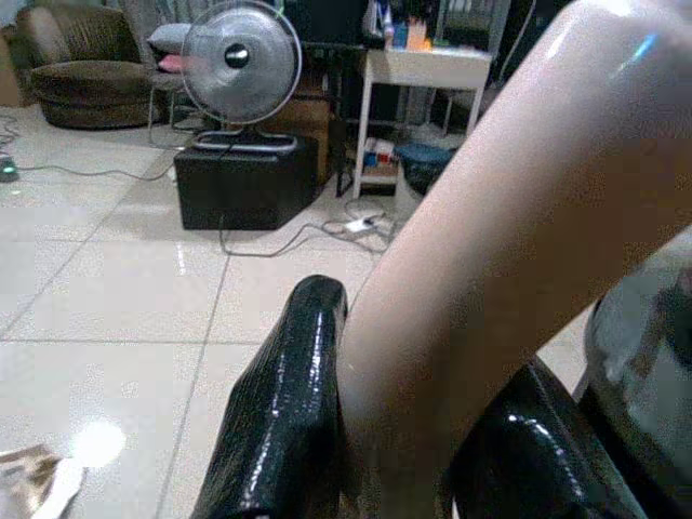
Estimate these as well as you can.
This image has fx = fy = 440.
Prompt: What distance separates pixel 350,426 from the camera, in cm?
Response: 6.2 cm

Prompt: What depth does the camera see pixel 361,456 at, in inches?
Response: 2.5 in

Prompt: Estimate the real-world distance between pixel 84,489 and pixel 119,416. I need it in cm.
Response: 15.0 cm

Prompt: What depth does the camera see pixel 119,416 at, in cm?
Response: 92.5 cm

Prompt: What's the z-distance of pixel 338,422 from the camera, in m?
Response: 0.062 m

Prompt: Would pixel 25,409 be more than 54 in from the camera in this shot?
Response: no

